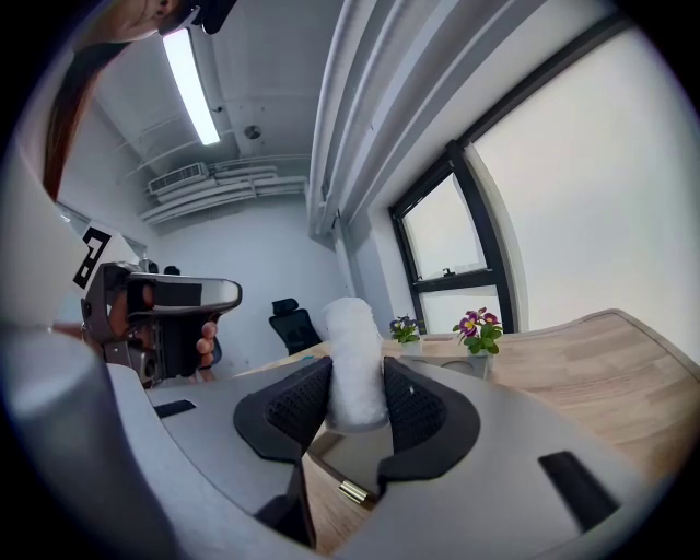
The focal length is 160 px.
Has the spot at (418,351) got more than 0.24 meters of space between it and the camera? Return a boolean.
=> true
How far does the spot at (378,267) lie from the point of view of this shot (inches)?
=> 65.2 inches
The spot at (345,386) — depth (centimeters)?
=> 8.9 centimeters
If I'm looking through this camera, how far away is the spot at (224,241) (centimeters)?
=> 211.1 centimeters
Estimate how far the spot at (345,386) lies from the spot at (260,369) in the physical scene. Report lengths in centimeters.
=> 87.2 centimeters
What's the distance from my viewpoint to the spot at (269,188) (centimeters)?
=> 209.9 centimeters
